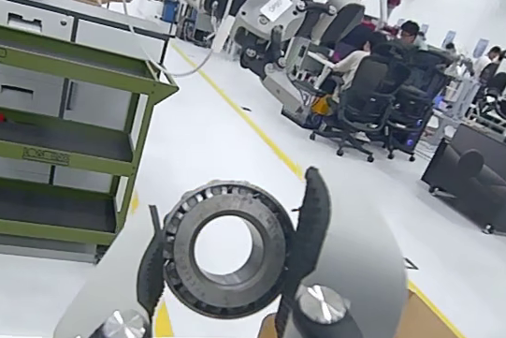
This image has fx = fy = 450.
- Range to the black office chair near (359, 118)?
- Looks like 392.5 cm.
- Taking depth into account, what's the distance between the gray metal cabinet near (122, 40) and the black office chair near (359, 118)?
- The distance is about 276.2 cm.
